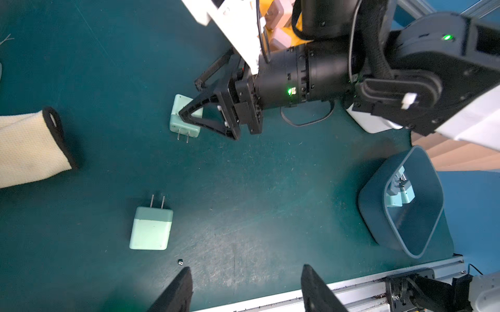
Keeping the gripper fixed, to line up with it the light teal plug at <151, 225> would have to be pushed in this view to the right.
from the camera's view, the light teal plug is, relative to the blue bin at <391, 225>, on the left.
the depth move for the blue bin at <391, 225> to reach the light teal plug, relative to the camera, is closer
